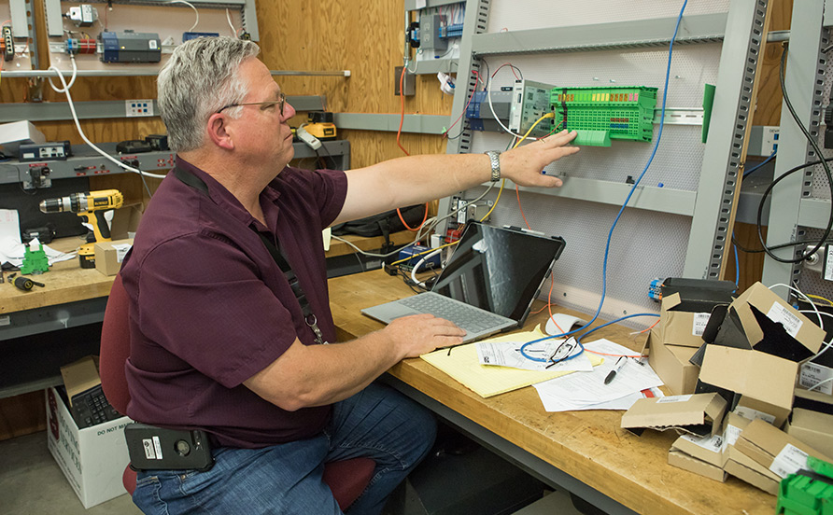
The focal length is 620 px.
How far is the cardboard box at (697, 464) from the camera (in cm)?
96.2
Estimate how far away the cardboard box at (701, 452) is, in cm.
97.1
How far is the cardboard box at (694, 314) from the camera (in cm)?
123.5
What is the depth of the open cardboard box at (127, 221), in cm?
260.4
